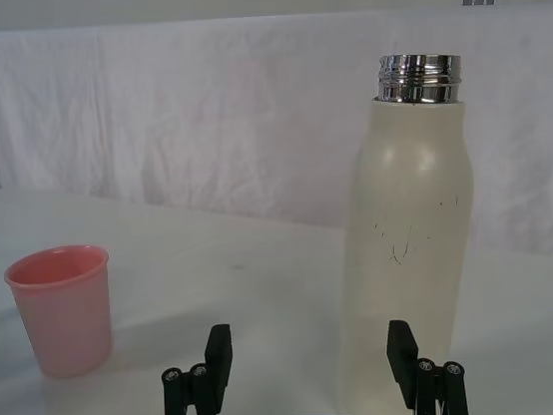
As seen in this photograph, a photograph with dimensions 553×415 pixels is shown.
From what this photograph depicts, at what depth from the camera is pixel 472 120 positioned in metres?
0.52

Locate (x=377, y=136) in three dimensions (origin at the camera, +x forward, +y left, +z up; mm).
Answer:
(203, -53, 37)

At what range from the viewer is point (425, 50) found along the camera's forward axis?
520 millimetres

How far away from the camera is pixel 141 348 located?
1.090 ft

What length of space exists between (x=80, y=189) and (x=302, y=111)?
0.52 m

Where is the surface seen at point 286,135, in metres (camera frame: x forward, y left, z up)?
(0.629, -0.017, 0.116)

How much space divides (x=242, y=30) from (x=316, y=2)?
0.24m

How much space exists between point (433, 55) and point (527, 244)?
47.2 cm

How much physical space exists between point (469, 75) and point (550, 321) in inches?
12.84

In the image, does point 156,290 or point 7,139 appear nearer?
point 156,290

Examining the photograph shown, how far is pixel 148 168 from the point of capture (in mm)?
755

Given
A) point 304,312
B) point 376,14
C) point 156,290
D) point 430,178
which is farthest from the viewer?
point 376,14

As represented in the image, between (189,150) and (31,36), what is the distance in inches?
15.57

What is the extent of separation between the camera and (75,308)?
286 millimetres

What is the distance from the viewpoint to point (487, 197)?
0.54 m

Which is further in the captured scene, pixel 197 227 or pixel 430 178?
pixel 197 227

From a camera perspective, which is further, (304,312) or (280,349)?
(304,312)

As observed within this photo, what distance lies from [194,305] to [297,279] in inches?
4.62

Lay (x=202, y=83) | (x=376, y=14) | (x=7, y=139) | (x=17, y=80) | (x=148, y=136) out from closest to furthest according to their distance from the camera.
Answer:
(x=376, y=14), (x=202, y=83), (x=148, y=136), (x=17, y=80), (x=7, y=139)

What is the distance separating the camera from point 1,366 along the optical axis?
31.6 cm

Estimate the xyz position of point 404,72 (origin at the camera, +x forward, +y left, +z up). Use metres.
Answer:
(0.190, -0.063, 0.067)

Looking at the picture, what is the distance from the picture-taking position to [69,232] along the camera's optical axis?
1.983ft

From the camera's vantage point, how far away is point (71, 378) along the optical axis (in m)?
0.30
